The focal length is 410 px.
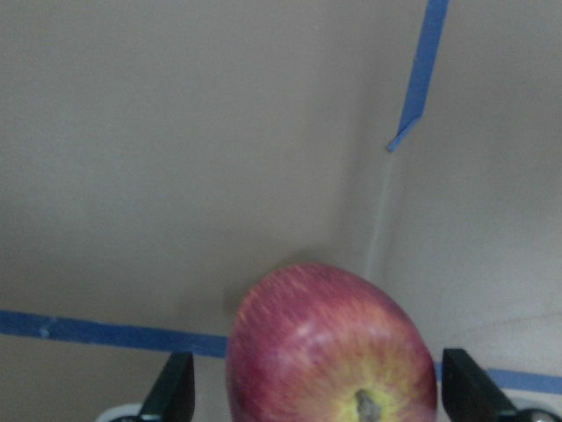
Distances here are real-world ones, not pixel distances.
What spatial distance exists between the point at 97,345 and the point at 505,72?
0.218m

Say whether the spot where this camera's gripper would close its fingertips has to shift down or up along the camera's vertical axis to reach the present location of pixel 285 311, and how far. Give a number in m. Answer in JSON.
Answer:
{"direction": "up", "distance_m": 0.023}

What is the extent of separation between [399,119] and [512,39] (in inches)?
2.57

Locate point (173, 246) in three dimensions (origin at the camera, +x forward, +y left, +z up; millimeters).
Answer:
(172, 47, -14)

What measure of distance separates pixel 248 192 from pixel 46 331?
10.2cm

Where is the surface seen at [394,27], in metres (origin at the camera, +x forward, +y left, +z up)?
(0.176, -0.048, 0.080)

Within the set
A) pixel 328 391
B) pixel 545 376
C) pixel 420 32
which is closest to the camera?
pixel 328 391

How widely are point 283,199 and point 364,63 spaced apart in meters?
0.068

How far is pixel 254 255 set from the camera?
179mm

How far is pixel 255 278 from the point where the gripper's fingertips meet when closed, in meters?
0.043

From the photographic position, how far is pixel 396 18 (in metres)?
0.175

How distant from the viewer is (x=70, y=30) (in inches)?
6.11

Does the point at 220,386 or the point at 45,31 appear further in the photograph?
the point at 220,386

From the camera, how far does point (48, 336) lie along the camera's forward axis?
0.169 metres

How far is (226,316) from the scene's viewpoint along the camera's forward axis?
0.591 ft

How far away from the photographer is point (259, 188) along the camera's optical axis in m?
0.175

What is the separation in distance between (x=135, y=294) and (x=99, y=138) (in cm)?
6.6

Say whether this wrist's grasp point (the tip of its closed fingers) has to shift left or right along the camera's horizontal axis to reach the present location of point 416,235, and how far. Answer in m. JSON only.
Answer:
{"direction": "right", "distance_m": 0.050}

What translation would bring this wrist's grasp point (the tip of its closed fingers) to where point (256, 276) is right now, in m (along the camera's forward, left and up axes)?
(0.020, 0.024, 0.029)

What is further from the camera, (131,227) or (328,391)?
(131,227)

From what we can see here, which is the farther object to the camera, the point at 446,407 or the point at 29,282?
the point at 29,282

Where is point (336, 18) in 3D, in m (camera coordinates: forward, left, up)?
(0.171, -0.022, 0.081)

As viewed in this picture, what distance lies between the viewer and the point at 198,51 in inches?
6.46

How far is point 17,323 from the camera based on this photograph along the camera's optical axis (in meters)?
0.166

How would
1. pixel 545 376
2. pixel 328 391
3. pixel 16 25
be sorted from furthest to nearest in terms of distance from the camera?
pixel 545 376 → pixel 16 25 → pixel 328 391

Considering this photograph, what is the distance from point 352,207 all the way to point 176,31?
0.104 m

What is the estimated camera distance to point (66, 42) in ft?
0.511
